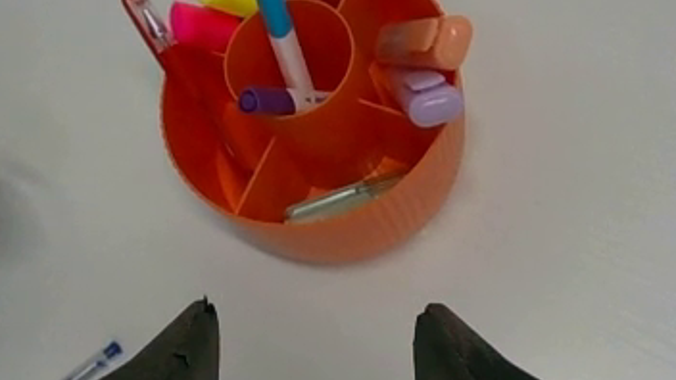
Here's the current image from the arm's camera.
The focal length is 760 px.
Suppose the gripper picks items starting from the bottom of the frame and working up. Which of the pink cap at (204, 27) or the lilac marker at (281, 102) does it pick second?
the pink cap
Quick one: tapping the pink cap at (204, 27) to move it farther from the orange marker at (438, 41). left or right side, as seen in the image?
right
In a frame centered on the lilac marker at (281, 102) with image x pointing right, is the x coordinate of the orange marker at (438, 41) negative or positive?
positive
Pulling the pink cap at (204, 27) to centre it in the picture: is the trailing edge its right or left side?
left
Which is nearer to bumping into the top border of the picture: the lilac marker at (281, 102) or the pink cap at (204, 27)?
the pink cap
